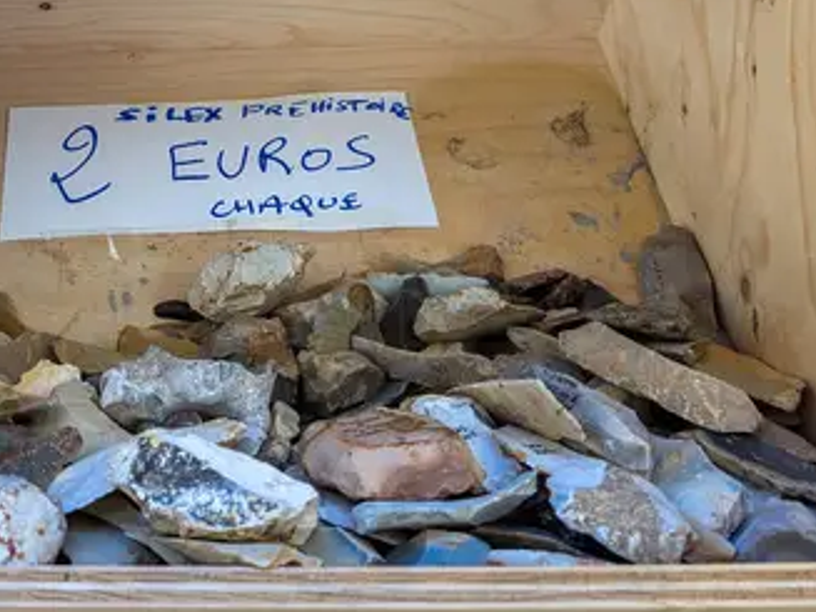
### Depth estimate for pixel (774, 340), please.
Around 86.9 cm.

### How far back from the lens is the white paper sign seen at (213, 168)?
I'd say 98.4 cm.

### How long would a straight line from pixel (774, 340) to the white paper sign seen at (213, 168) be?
I get 26.9 cm.

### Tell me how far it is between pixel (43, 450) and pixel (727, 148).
Approximately 33.2 cm.

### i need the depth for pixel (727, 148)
The depth is 90.4 cm.

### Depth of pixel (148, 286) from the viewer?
Close to 94.4 cm.

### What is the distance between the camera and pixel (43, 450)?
That's 80.5 cm.

